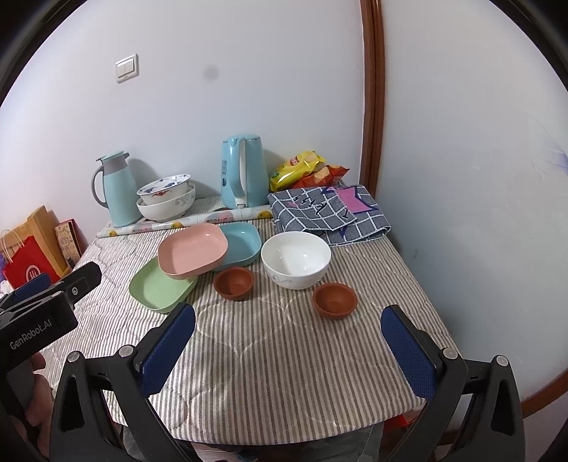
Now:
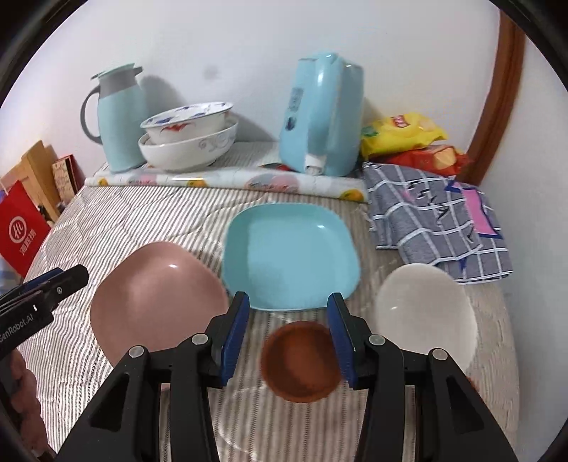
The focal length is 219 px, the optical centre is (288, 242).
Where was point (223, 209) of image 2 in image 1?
hidden
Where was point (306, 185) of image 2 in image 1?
[237, 215]
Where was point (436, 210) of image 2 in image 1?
[316, 207]
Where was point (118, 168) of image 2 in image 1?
[121, 224]
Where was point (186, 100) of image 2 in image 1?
[160, 175]
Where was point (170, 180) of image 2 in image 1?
[160, 226]
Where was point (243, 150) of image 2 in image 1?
[202, 204]
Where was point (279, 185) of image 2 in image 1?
[222, 218]
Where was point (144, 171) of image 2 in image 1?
[142, 223]
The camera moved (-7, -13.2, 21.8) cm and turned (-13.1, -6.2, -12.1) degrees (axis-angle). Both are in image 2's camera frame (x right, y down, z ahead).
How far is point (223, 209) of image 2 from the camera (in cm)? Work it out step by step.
Same point in image 1: hidden, so can't triangulate
Depth ≈ 30.7 cm
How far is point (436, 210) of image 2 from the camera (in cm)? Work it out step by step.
Same point in image 1: (316, 207)
Lens distortion: too large to triangulate
Depth ≈ 27.1 cm
